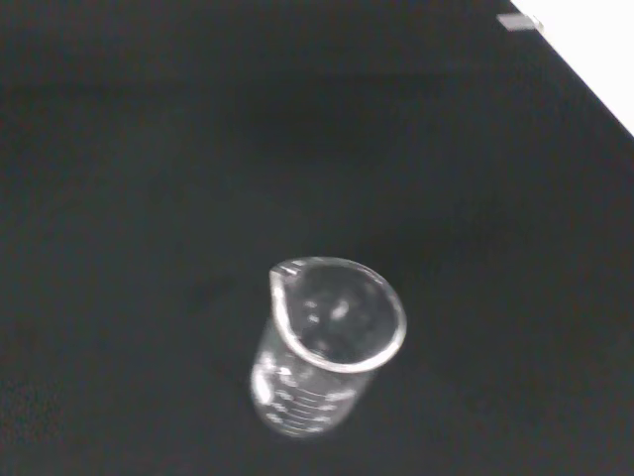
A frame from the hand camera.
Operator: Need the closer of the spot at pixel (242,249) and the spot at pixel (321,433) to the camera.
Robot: The spot at pixel (321,433)
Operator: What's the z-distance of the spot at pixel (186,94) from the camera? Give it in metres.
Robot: 0.42m
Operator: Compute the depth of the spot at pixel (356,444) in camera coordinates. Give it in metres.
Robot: 0.29m
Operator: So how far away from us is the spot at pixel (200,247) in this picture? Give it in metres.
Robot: 0.34m
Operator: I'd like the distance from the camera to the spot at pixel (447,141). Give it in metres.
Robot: 0.46m
